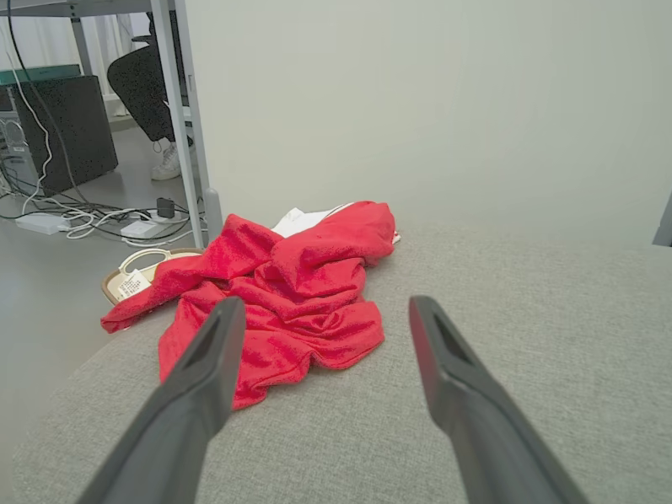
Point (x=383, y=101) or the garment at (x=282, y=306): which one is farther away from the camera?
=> Point (x=383, y=101).
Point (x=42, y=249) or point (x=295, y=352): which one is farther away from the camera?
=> Point (x=42, y=249).
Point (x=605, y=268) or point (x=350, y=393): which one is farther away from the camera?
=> Point (x=605, y=268).
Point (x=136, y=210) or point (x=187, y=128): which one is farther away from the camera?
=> Point (x=136, y=210).
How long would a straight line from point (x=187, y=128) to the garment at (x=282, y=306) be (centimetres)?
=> 91.4 centimeters.
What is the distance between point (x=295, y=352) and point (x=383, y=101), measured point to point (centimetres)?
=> 67.2 centimeters.
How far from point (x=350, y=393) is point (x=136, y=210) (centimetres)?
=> 147.4 centimeters.
